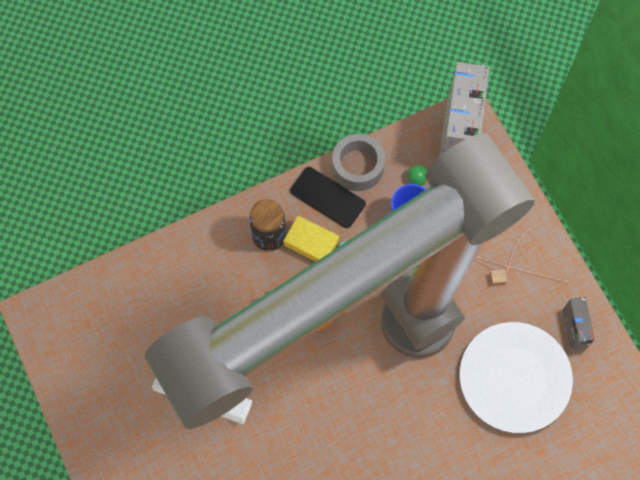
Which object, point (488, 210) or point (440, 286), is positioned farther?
point (440, 286)

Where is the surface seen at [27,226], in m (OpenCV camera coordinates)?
(-0.778, -0.036, 3.045)

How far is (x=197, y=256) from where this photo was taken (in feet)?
7.47

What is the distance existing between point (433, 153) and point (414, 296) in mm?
451

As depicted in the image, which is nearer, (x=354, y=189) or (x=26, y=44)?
(x=354, y=189)

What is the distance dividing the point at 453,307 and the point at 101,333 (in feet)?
2.24

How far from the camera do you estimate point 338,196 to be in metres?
2.31

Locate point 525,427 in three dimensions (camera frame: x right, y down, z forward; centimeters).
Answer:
(38.5, 35.1, 214.3)

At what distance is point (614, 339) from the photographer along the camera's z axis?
222.1 centimetres

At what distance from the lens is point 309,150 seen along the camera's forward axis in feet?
10.24

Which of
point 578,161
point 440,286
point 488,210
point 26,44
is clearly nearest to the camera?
point 488,210

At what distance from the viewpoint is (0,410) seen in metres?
2.88

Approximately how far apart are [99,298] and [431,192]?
2.892ft

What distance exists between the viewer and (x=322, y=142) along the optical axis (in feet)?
10.26

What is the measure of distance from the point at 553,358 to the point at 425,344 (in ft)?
0.86

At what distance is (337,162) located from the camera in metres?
2.29

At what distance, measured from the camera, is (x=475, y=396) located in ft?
7.11

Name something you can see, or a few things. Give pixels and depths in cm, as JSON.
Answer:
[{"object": "block", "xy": [498, 278], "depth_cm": 223.6}, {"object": "jar", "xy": [267, 225], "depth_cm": 216.7}]
